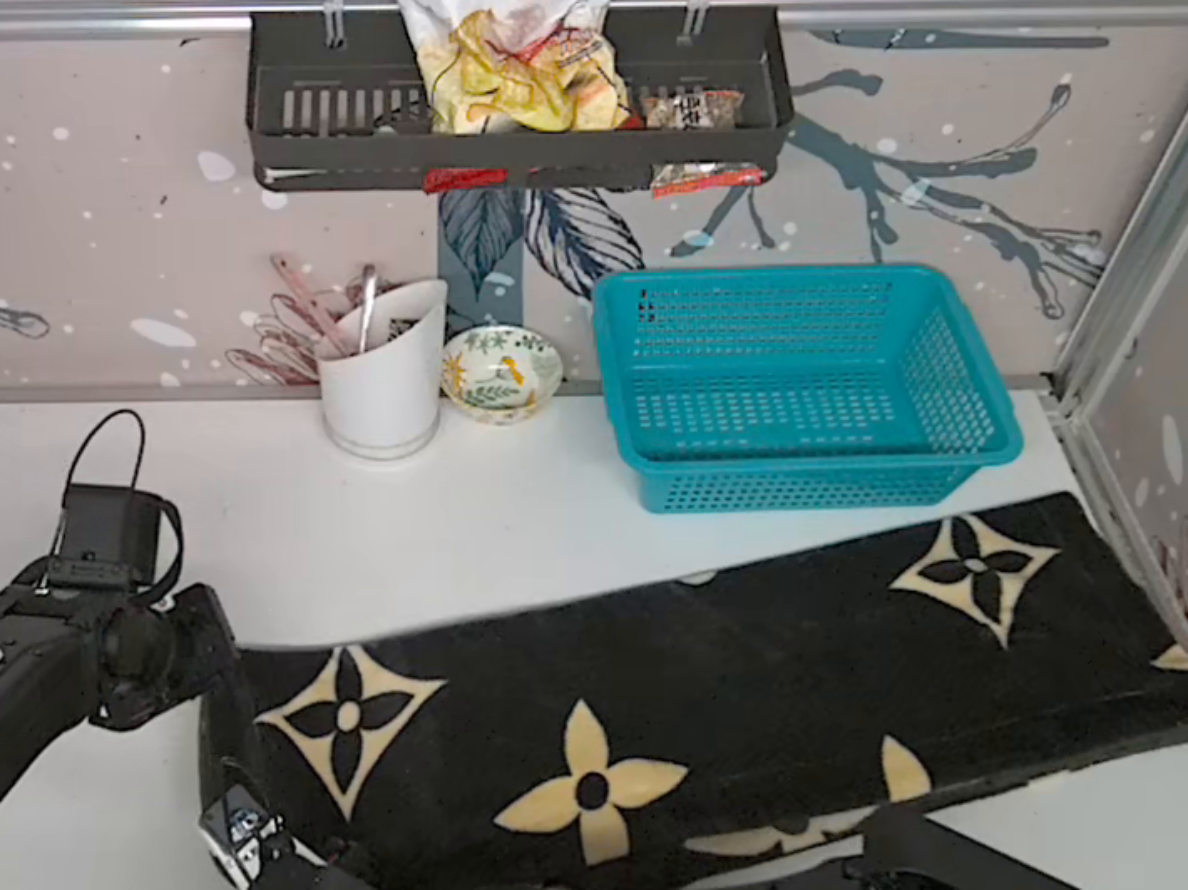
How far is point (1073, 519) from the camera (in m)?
1.112
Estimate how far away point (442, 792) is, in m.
0.937
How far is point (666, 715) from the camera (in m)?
0.971
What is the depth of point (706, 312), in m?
1.223
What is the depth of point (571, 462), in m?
1.198
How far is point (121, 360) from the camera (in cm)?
125.4
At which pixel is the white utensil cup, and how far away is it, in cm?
(382, 372), 109.4 cm
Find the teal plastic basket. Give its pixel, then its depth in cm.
(778, 385), 124.3 cm
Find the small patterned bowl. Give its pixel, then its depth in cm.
(494, 373), 123.5 cm
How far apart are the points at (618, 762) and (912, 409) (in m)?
0.512
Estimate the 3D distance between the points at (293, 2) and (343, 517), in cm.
46.0
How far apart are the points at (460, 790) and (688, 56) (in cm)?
59.1
